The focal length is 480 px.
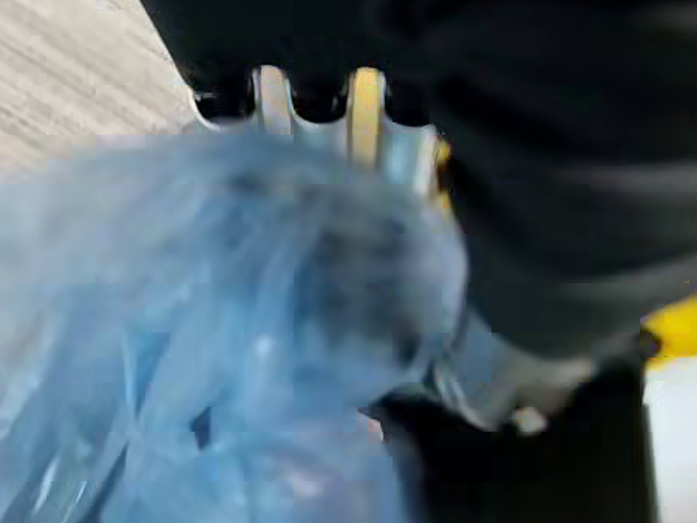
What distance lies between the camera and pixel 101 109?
59.2cm

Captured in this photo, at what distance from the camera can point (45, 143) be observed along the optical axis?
54.9 centimetres

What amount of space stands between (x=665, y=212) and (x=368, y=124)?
0.261 feet

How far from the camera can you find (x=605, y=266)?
72mm

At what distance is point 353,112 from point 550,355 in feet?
0.248

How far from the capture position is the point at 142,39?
65.8 cm

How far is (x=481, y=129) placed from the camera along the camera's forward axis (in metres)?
0.066

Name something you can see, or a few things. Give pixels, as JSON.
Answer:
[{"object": "bag", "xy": [207, 399]}]

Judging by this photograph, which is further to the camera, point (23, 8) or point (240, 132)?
point (23, 8)

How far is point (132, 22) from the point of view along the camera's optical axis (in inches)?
25.99

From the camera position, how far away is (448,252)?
13.5 cm

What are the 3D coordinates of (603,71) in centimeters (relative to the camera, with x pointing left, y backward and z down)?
(-2.7, -4.9, -2.0)

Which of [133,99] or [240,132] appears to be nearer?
[240,132]

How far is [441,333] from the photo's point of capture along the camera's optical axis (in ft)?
0.437

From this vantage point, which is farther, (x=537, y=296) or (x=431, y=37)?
(x=537, y=296)

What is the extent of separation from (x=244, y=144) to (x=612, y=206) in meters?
0.101

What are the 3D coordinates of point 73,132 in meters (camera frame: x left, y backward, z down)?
(0.295, -0.568, -0.138)

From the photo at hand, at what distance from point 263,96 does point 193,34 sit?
4.1 centimetres
